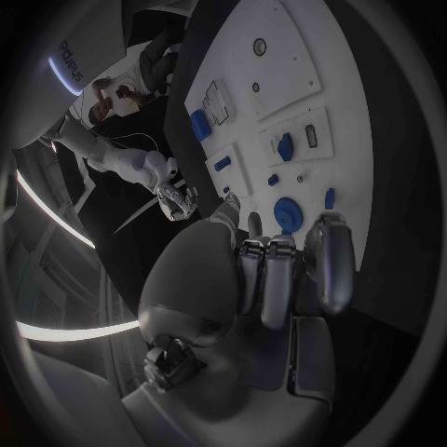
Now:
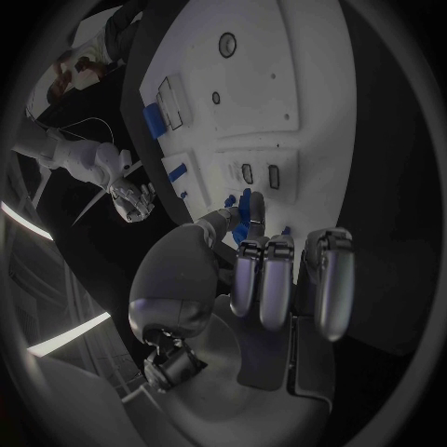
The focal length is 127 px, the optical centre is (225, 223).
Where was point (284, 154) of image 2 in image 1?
[315, 113]
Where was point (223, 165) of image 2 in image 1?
[266, 143]
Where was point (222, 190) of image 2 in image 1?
[264, 172]
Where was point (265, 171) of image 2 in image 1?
[303, 133]
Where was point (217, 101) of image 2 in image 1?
[257, 90]
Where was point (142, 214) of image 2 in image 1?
[185, 213]
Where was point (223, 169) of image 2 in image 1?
[266, 147]
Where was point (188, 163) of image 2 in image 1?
[232, 154]
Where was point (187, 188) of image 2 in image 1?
[230, 181]
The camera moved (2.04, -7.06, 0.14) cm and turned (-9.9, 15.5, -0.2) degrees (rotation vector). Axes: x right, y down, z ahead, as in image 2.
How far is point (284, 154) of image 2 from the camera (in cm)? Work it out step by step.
In image 1: (315, 113)
Lens distortion: too large to triangulate
Depth ≈ 11.0 cm
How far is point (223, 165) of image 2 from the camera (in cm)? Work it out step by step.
In image 1: (266, 143)
Lens distortion: too large to triangulate
Depth ≈ 17.6 cm
